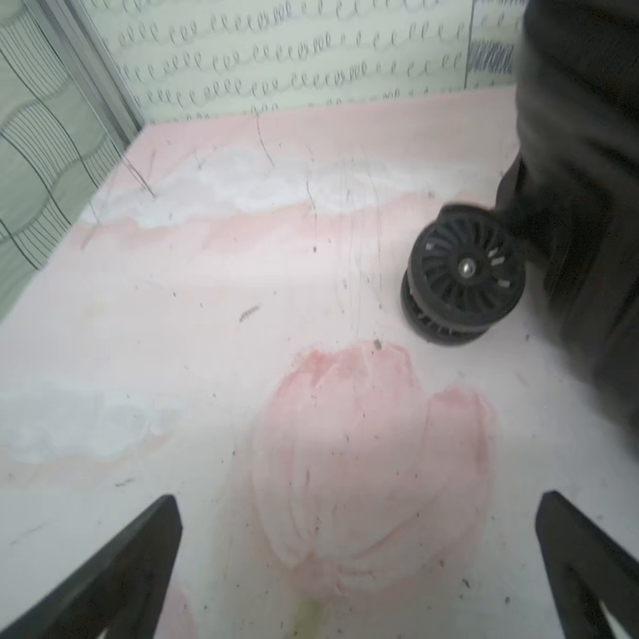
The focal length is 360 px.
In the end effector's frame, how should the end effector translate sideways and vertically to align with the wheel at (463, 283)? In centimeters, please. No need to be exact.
To center the wheel at (463, 283) on the tool axis, the gripper moves 5 centimeters to the right and 3 centimeters up.
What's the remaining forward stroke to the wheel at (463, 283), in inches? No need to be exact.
The approach depth from the fingertips to the wheel at (463, 283) is about 3 inches.
